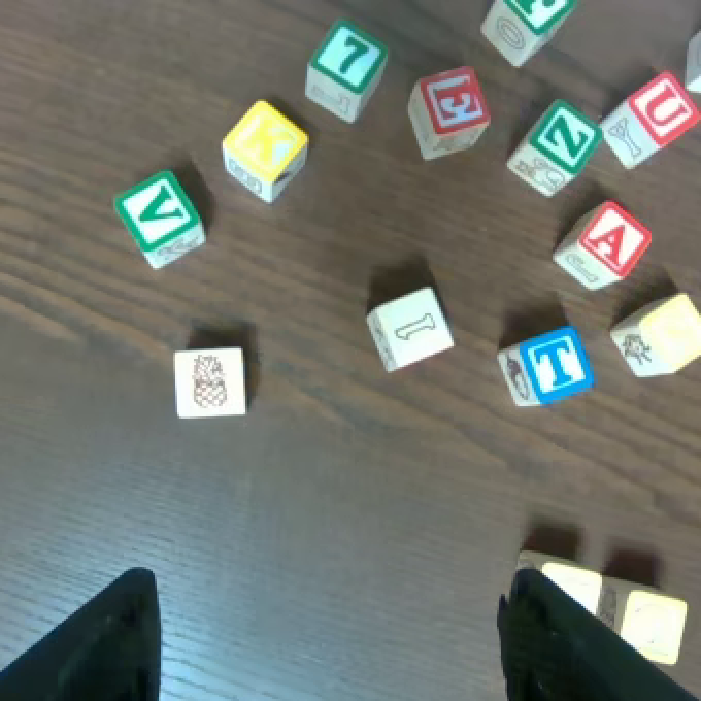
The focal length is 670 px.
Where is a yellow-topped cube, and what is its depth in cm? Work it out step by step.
Position in the image: (264, 145)
Endpoints: (241, 179), (290, 121)
Size in pixels = √((290 - 241)² + (179 - 121)²) = 76 px
Physical size ≈ 3.5 cm
Depth = focal length · physical size / size in pixels = 670 · 3.5 / 76 = 30.9 cm
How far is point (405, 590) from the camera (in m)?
0.332
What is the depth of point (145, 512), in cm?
32.4
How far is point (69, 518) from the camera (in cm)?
32.0
